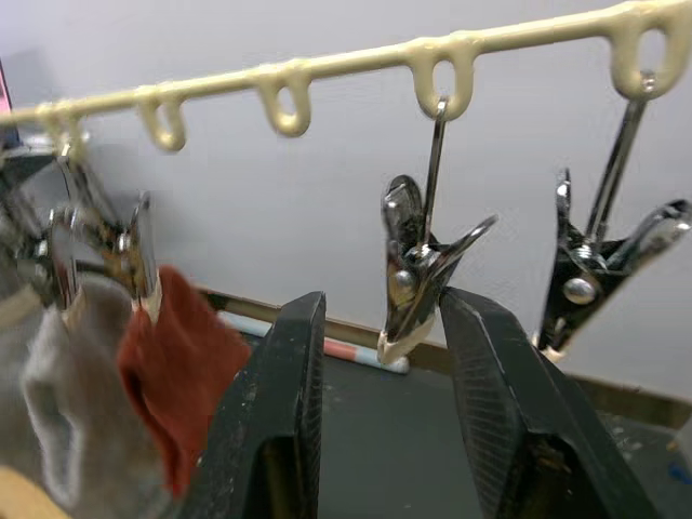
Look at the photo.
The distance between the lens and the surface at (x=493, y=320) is 3 in.
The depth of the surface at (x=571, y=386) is 3 in.
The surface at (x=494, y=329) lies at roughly 3 in from the camera.
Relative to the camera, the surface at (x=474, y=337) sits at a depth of 3 in.
